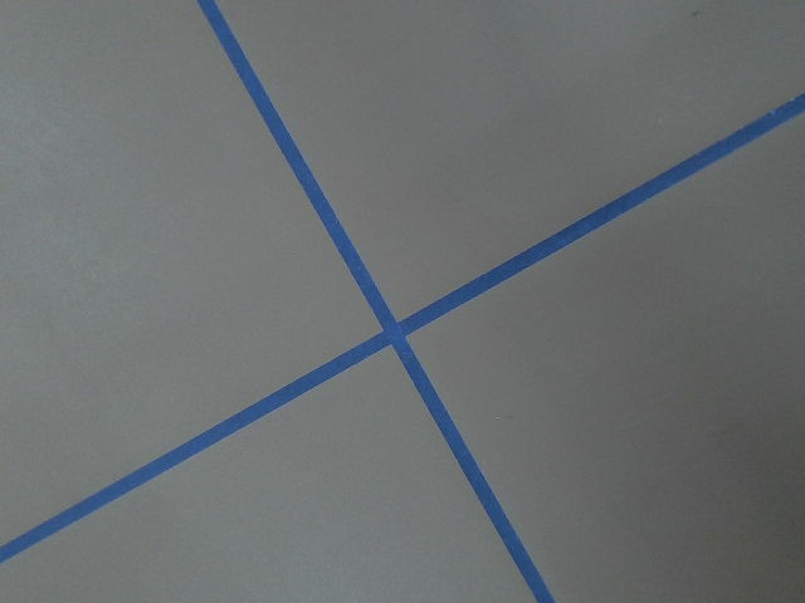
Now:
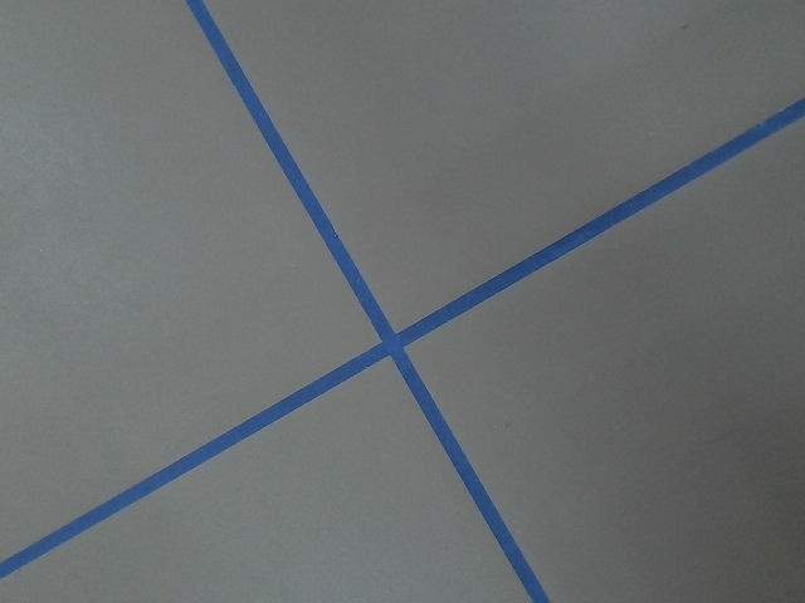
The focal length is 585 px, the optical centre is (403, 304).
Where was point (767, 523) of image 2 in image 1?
[770, 517]
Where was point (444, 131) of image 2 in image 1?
[449, 116]
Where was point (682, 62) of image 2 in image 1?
[692, 48]
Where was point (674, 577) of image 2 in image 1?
[676, 570]
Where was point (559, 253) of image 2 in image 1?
[564, 242]
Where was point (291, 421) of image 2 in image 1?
[290, 410]
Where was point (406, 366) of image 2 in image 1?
[408, 355]
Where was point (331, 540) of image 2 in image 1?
[329, 531]
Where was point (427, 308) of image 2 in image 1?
[429, 296]
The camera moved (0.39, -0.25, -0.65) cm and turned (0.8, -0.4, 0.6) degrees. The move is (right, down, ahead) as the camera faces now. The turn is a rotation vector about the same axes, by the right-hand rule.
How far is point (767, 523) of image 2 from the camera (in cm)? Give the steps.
Match in image 1: (770, 517)
Lens distortion: small
With the camera's turn undone = (770, 517) rotated by (-0.8, 0.4, -0.6) degrees = (780, 523)
Shift in x = 780 − 767 = 13 px
Pixels from centre = 780 − 403 = 377 px
Depth = (focal length × move right − pixels from centre × move ahead) ÷ shift = (585 × 0.39 − 377 × (-0.65)) ÷ 13 = (228.15 − (-245.05)) ÷ 13 = 473.2 ÷ 13 = 36.4 cm
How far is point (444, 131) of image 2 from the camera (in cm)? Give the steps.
Match in image 1: (449, 116)
Lens distortion: small
With the camera's turn undone = (449, 116) rotated by (-0.8, 0.4, -0.6) degrees = (451, 124)
Shift in x = 451 − 444 = 7 px, too small to triangulate
Depth ≈ 37.8 cm
